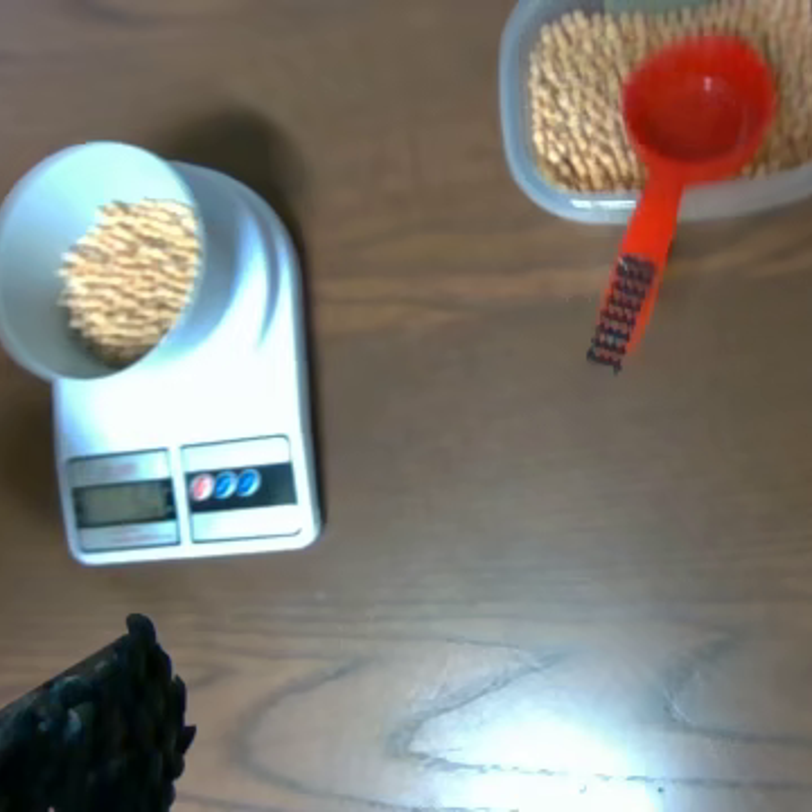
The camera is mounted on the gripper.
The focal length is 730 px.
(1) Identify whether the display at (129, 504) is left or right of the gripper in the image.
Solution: left
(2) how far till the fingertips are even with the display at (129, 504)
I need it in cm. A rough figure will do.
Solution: 28 centimetres
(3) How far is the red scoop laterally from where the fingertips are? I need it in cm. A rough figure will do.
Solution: 8 centimetres to the right
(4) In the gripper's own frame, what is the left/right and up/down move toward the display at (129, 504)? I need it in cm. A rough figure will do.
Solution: 22 centimetres to the left; 15 centimetres down
